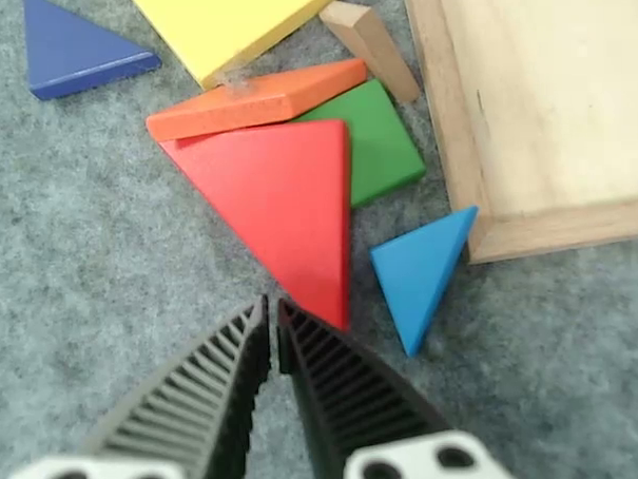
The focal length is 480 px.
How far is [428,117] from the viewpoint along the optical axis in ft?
0.522

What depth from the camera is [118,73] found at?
0.556 feet

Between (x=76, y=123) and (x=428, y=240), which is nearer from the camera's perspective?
(x=428, y=240)

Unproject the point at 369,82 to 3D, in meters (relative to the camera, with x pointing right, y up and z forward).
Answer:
(0.016, 0.051, 0.155)

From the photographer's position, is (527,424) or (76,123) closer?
(527,424)

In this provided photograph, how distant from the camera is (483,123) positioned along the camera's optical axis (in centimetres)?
15.5

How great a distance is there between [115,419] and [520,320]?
113 mm

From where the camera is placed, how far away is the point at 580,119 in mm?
153

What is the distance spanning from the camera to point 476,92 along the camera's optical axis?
0.515 ft

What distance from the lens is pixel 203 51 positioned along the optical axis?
168 mm

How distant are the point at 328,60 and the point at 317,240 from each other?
0.067m

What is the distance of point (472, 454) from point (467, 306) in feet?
0.249

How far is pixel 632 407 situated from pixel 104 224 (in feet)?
0.562

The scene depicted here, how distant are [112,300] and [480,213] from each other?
0.120 metres

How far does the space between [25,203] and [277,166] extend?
0.091 m

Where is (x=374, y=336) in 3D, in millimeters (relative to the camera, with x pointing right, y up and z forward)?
(17, -30, 145)

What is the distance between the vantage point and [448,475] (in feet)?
0.227

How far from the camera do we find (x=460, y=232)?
13.6cm

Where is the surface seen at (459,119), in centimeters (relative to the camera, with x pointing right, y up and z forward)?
(4.5, 3.9, 15.5)

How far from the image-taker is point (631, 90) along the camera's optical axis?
154 mm
